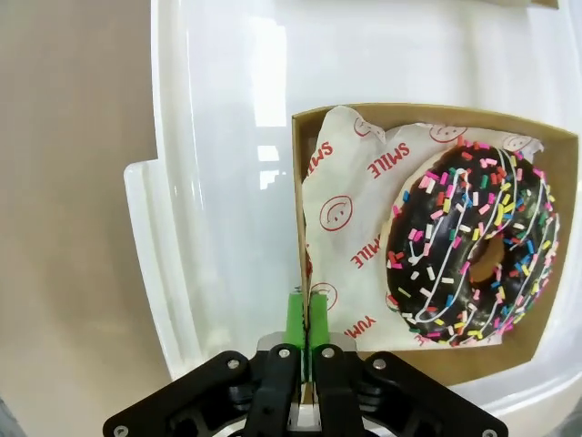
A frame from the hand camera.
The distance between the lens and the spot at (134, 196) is 128 millimeters.
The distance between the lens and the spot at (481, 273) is 130 millimeters.
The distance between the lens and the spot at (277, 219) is 151 millimeters.
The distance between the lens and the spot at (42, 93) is 139 millimeters.
